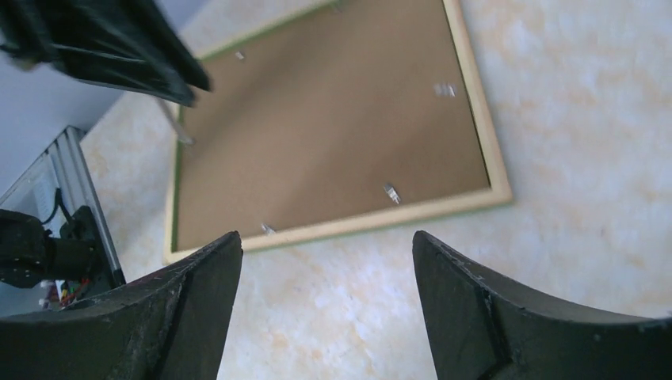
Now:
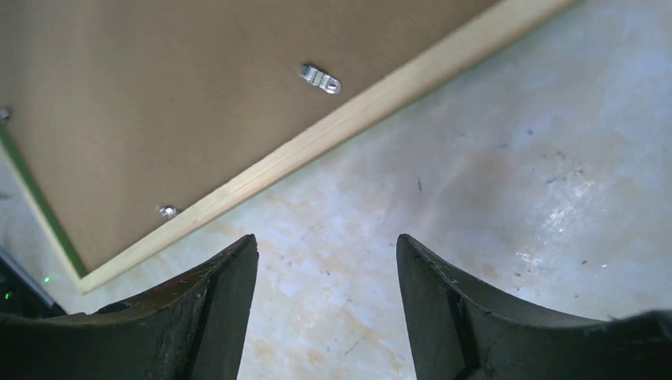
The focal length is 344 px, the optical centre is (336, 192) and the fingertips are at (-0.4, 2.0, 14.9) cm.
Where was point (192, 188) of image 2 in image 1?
[291, 221]
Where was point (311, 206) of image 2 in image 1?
[357, 255]
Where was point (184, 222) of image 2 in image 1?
[270, 239]
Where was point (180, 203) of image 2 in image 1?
[278, 226]
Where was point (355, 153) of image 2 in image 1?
[393, 235]
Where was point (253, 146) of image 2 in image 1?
[341, 211]
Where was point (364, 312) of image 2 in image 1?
[363, 328]
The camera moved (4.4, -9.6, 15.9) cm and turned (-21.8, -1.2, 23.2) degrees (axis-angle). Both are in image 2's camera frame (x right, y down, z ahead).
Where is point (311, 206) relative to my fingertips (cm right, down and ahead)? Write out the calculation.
In image 1: (357, 255)
Lens distortion: small
Corrected for the turn = (357, 255) rotated by (21.8, 1.2, -23.2) degrees = (361, 111)
Parallax in y = 111 - 206 = -95 px
Pixels from centre = 111 - 192 = -81 px
Depth = (focal length · move down - pixels from centre · move ahead) / parallax = (344 · (-9.6) - (-81) · 15.9) / (-95) = (-3302.4 - (-1287.9)) / (-95) = -2014.5 / (-95) = 21.2 cm
Right of the camera = (x - centre x) · depth / focal length = (311 - 336) · 21.2 / 344 = -1.5 cm
Down from the camera = (y - centre y) · depth / focal length = (206 - 192) · 21.2 / 344 = 0.9 cm
From the fingertips = (right, down, depth) - fingertips = (-1.5, 0.9, 21.2) - (-0.4, 2.0, 14.9) = (-1.1, -1.1, 6.3) cm
Between the fingers? no
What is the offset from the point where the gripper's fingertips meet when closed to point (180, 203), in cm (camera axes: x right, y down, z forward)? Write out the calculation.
In image 1: (278, 226)
Lens distortion: small
Corrected for the turn = (278, 226) rotated by (21.8, 1.2, -23.2) degrees = (276, 116)
Parallax in x = 276 - 180 = 96 px
Pixels from centre = 276 - 336 = -60 px
Depth = (focal length · move right - pixels from centre · move ahead) / parallax = (344 · 4.4 - (-60) · 15.9) / 96 = (1513.6 - (-954)) / 96 = 2467.6 / 96 = 25.7 cm
Right of the camera = (x - centre x) · depth / focal length = (180 - 336) · 25.7 / 344 = -11.7 cm
Down from the camera = (y - centre y) · depth / focal length = (203 - 192) · 25.7 / 344 = 0.8 cm
From the fingertips = (right, down, depth) - fingertips = (-11.7, 0.8, 25.7) - (-0.4, 2.0, 14.9) = (-11.3, -1.2, 10.8) cm
Between the fingers? no
